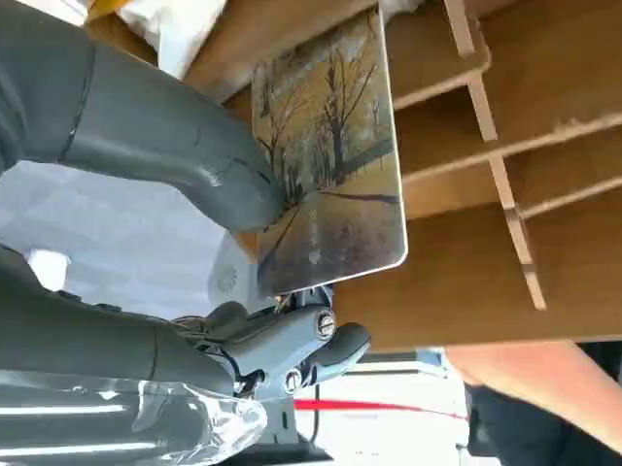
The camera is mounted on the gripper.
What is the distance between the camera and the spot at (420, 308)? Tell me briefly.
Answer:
It's 23 centimeters away.
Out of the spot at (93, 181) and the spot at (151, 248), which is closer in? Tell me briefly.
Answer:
It's the spot at (93, 181).
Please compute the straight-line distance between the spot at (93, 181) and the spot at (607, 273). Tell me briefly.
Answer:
Just about 199 centimeters.
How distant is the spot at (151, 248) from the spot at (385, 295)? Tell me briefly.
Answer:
It's about 258 centimeters.
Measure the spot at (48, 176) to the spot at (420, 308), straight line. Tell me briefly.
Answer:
202 centimeters or so.
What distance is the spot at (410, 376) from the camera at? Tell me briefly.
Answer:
It's roughly 548 centimeters from the lens.
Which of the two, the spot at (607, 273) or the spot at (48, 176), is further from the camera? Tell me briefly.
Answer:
The farther one is the spot at (48, 176).
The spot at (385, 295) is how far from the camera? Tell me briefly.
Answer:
I'd estimate 25 centimeters.
